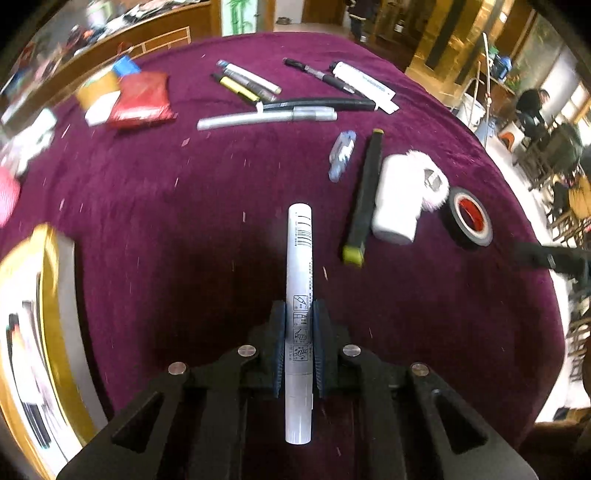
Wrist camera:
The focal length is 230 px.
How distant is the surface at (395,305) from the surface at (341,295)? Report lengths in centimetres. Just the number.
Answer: 4.2
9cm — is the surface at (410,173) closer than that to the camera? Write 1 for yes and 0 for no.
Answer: 0
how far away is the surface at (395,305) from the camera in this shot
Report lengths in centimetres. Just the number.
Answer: 14.8
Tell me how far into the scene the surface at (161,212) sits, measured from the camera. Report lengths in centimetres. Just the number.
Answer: 15.6
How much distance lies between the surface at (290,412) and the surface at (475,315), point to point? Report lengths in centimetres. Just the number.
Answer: 17.4
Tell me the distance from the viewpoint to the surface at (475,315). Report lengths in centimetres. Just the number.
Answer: 15.0
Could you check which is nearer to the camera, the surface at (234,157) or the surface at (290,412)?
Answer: surface at (290,412)
